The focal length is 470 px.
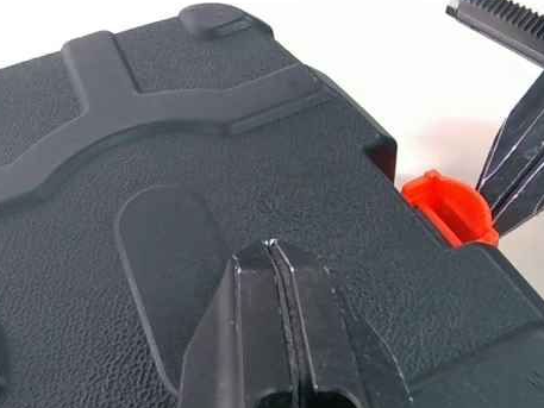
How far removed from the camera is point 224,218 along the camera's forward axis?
0.122m

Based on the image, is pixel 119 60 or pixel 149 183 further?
pixel 119 60

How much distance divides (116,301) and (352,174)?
0.072 m

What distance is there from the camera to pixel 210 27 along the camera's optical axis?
0.166m

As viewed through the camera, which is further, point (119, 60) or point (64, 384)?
point (119, 60)

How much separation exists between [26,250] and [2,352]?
2.9 cm

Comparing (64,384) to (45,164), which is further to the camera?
(45,164)

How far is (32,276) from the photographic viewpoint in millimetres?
101

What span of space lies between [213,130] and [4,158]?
7.3 cm

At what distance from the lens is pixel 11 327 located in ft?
0.301

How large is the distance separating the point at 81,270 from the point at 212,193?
40 mm

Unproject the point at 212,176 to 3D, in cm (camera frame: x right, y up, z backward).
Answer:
(-1.6, 0.7, -12.6)

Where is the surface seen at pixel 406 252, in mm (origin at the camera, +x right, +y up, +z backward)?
(32, -12, -114)

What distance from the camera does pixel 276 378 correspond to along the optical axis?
5.8 centimetres

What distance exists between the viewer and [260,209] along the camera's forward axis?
125 mm

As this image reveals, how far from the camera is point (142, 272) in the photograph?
0.339 feet

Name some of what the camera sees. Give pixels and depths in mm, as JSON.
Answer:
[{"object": "case lid", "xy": [66, 244], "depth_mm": 109}]

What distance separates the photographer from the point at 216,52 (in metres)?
0.160
